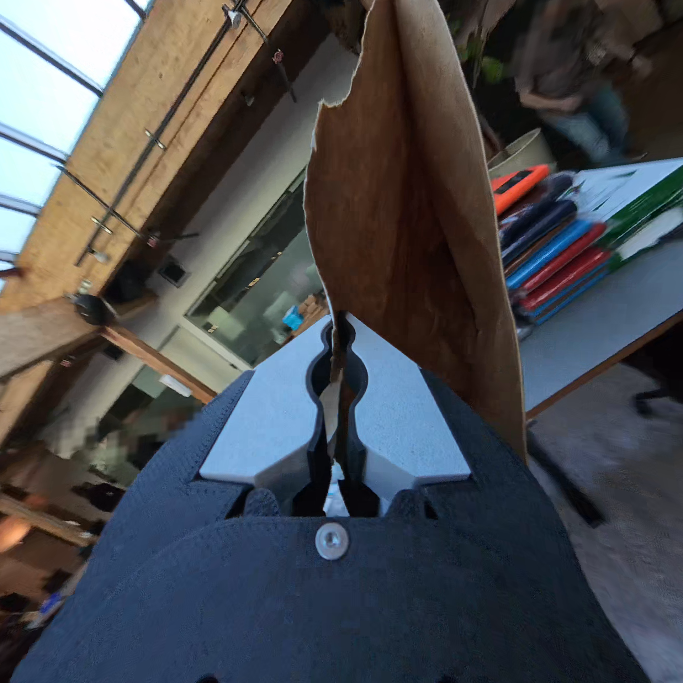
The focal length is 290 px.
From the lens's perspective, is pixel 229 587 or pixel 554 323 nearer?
pixel 229 587

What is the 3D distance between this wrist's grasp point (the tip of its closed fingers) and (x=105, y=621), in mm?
128

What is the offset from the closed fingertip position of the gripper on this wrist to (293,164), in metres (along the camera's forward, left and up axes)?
(4.134, 0.720, 2.638)

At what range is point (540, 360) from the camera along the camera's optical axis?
941 mm

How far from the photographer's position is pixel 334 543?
53mm

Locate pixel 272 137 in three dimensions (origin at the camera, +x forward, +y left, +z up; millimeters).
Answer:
(4137, 999, 2950)

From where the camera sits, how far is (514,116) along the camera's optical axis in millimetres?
2780

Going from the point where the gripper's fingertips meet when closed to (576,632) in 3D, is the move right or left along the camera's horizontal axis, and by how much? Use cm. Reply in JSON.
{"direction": "right", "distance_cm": 3.5}

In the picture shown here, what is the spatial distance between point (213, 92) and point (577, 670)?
13.320 feet

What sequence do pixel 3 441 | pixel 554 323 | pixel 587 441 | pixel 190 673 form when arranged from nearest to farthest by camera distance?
1. pixel 190 673
2. pixel 554 323
3. pixel 587 441
4. pixel 3 441

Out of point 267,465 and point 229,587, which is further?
point 267,465

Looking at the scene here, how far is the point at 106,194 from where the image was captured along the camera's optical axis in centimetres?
326.0

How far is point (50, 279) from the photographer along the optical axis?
3646mm

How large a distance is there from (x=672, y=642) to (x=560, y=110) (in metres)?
3.36

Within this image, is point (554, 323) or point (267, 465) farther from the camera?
point (554, 323)

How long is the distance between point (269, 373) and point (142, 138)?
166.43 inches

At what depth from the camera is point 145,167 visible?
315.7 cm

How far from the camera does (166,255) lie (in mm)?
4785

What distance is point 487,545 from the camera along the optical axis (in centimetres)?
5.2

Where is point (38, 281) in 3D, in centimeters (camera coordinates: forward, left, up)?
(365.6, 386.5, 76.5)

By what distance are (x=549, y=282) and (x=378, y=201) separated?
1.04 metres

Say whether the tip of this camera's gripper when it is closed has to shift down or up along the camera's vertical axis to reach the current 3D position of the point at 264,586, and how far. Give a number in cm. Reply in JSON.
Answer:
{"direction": "down", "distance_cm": 5.3}

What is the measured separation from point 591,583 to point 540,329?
1042mm

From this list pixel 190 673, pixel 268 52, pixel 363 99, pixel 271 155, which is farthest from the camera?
pixel 271 155

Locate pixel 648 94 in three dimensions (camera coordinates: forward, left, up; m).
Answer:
(3.326, -3.562, 2.872)

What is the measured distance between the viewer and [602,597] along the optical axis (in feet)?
3.58

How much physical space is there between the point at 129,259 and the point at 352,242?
555.4 centimetres
